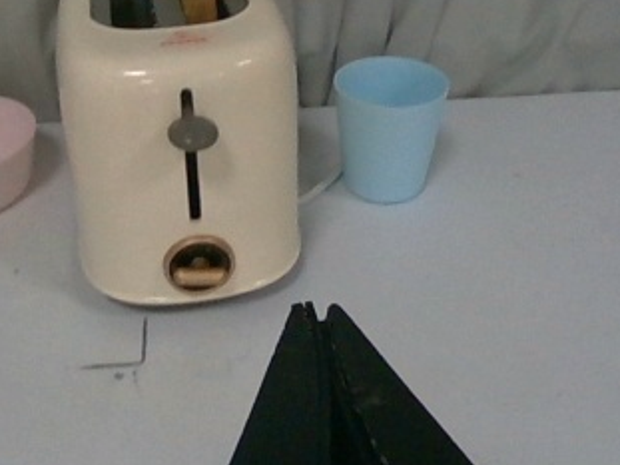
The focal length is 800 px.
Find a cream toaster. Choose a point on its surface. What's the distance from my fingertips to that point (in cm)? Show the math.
Where the fingertips would meet: at (282, 320), depth ≈ 10.0 cm
Cream toaster: at (182, 112), depth ≈ 39.4 cm
Ahead = object depth - fingertip depth = 39.4 - 10.0 = 29.4 cm
Right of the fingertips ≈ -2.7 cm
Down from the fingertips ≈ -3.7 cm
Distance = √(ahead² + right² + down²) = √(29.4² + (-2.7)² + (-3.7)²) = 29.8 cm
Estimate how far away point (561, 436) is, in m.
0.392
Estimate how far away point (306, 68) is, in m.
0.650
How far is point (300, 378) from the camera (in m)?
0.083
